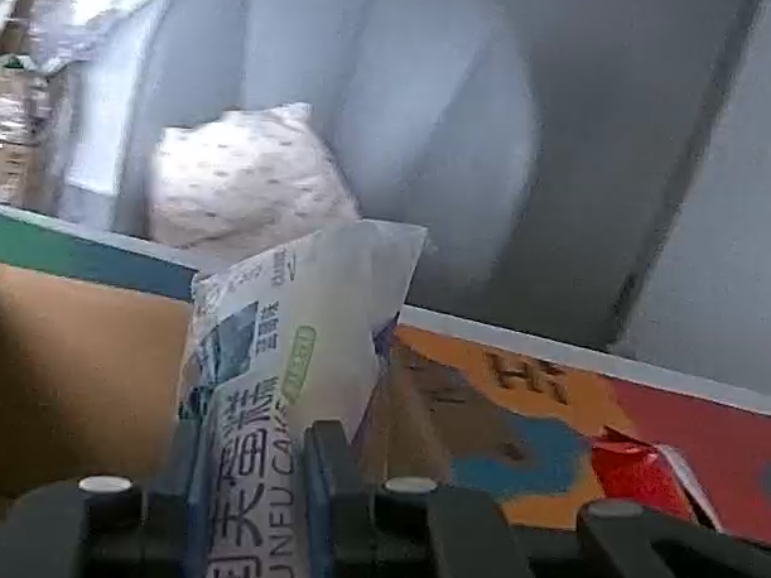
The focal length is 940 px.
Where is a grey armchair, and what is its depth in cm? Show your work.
Position in the image: (405, 67)
Endpoints: (142, 63), (534, 157)
Apparent span = sqrt((534 - 142)**2 + (157 - 63)**2) = 403 px
True span ~ 47.3 cm
Distance = focal length * true span / apparent span = 940 * 47.3 / 403 = 110.3 cm
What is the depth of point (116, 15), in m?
1.89
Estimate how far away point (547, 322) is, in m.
2.26
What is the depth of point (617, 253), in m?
2.18
